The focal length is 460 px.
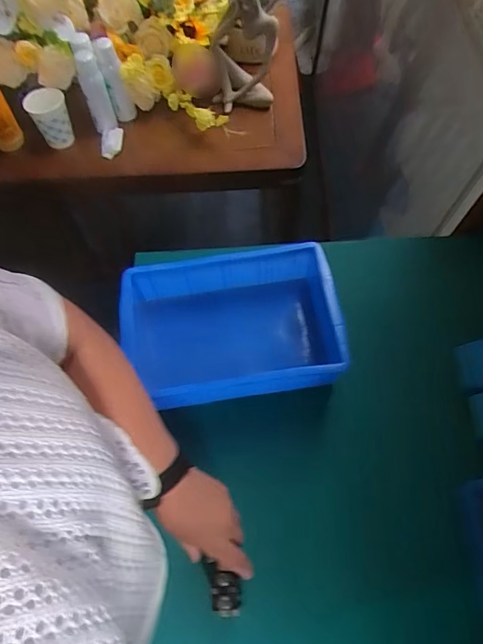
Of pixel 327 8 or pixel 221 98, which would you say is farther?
pixel 327 8

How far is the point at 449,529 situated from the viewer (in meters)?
0.538

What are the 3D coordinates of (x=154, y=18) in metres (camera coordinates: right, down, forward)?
(-0.178, -0.619, 0.946)

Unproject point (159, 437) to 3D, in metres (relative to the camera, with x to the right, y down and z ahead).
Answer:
(-0.085, 0.120, 0.481)

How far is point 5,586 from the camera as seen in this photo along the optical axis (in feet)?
0.739

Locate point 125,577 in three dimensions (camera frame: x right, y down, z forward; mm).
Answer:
(-90, 198, 359)

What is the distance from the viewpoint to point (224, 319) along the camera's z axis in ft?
2.338

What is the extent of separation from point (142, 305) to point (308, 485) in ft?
1.171

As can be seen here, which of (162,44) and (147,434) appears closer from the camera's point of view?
(147,434)

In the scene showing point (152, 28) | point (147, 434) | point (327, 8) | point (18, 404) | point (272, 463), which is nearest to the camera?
point (18, 404)

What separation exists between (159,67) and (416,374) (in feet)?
2.606

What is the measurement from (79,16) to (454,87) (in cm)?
107.3

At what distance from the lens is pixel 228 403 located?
25.46 inches

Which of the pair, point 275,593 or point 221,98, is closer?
point 275,593

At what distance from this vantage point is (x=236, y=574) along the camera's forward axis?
19.63 inches

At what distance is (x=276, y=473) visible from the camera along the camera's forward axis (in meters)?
0.601

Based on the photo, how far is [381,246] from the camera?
0.741m

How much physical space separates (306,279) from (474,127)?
3.478 feet

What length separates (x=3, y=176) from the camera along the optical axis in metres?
1.017

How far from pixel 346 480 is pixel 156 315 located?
36.1 cm

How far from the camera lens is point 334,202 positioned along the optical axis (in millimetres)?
1824

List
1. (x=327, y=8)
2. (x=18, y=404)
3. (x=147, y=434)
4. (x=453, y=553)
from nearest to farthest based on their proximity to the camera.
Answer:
1. (x=18, y=404)
2. (x=147, y=434)
3. (x=453, y=553)
4. (x=327, y=8)

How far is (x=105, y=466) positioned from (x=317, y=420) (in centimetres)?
36.0
